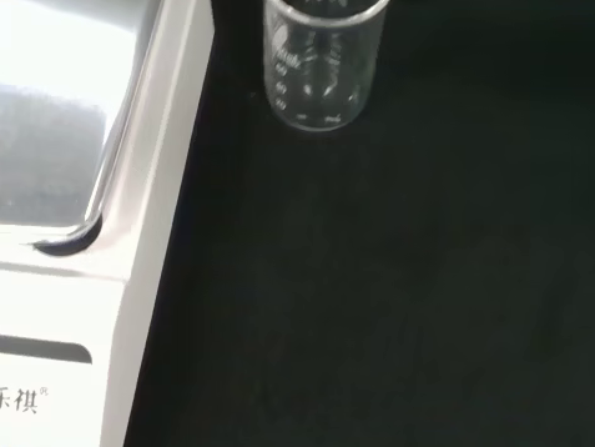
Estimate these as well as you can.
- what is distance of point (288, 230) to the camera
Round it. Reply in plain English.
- Roughly 33 cm.
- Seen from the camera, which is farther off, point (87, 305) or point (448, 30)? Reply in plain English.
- I think point (448, 30).
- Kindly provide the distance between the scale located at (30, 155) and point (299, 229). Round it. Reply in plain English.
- Looks like 12 cm.
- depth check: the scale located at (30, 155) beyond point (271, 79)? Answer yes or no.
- No
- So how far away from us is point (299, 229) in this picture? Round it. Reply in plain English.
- 33 cm from the camera.
